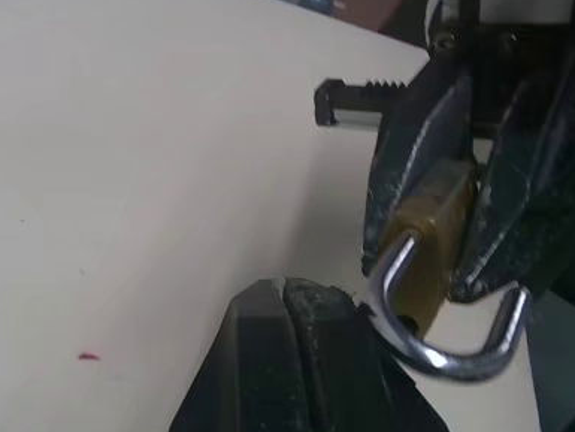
Which of these is closer to the viewer: the shackle @ (456, 365) or the spot at (532, 239)? Answer in JSON.
Answer:
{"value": "shackle @ (456, 365)"}
Which of these is closer to the viewer: the spot at (184, 304) or the spot at (351, 360)? Answer in JSON.
Answer:
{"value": "spot at (351, 360)"}
Which of these is closer to the viewer: the spot at (293, 325) or the spot at (472, 165)? Answer in JSON.
Answer:
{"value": "spot at (293, 325)"}
Which of these is closer to the viewer: the spot at (67, 317) or the spot at (194, 268)? Answer in JSON.
Answer:
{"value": "spot at (67, 317)"}
Straight-line distance, the shackle @ (456, 365) to the spot at (184, 304) in inches? Answer in JSON.
Answer:
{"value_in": 5.7}
